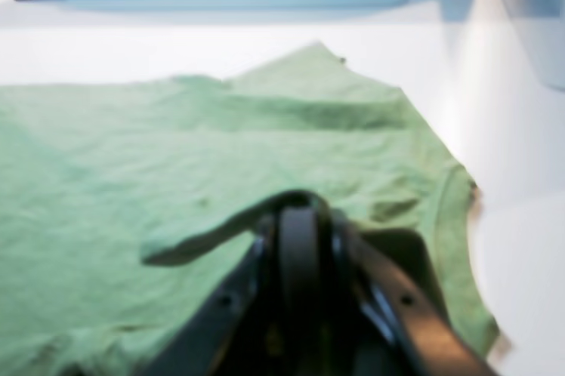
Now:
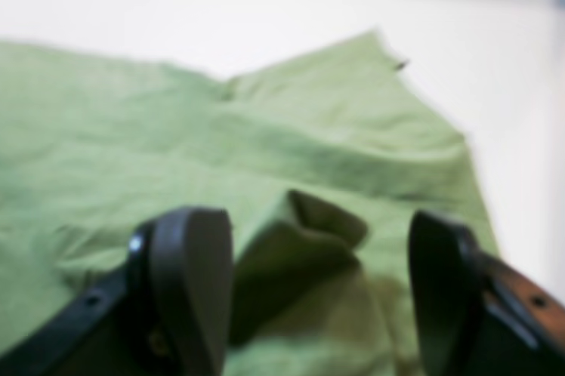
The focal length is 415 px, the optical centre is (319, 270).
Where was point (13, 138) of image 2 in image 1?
[68, 139]
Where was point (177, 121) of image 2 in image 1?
[194, 110]
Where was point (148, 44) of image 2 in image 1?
[152, 72]
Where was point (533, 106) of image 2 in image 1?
[443, 69]
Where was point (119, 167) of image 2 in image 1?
[159, 143]
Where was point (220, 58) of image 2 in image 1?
[211, 72]
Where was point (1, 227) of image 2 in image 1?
[81, 190]
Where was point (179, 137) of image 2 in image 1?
[199, 119]
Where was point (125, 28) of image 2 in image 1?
[128, 65]
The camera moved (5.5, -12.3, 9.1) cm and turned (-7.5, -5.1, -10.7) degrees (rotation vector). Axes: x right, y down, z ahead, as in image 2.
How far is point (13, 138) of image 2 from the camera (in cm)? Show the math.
Match in image 1: (68, 139)
Lens distortion: small
Corrected for the turn = (68, 139) rotated by (7.5, 5.1, 10.7) degrees = (137, 42)
Parallax in x = 137 - 13 = 124 px
Pixels from centre = 137 - 319 = -182 px
Depth = (focal length × move right - pixels from centre × move ahead) / parallax = (415 × 5.5 - (-182) × 9.1) / 124 = (2282.5 - (-1656.2)) / 124 = 3938.7 / 124 = 31.8 cm
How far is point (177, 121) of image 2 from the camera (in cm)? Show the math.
Match in image 1: (194, 110)
Lens distortion: small
Corrected for the turn = (194, 110) rotated by (7.5, 5.1, 10.7) degrees = (265, 30)
Parallax in y = 30 - 121 = -91 px
Pixels from centre = 30 - 270 = -240 px
Depth = (focal length × move down - pixels from centre × move ahead) / parallax = (415 × (-12.3) - (-240) × 9.1) / (-91) = (-5104.5 - (-2184)) / (-91) = -2920.5 / (-91) = 32.1 cm
